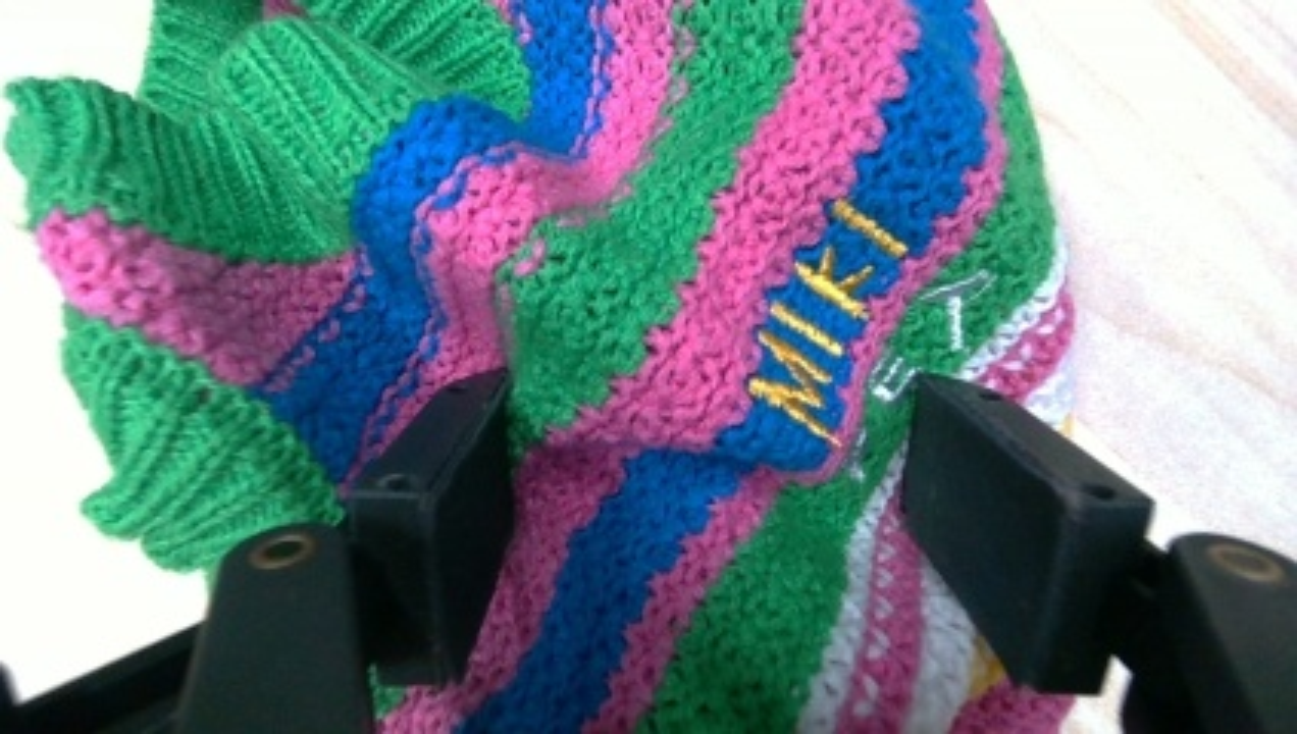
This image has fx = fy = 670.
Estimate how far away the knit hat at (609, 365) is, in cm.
8.2
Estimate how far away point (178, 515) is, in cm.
7.8
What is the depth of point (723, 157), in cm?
8.0
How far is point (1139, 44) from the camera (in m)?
0.114
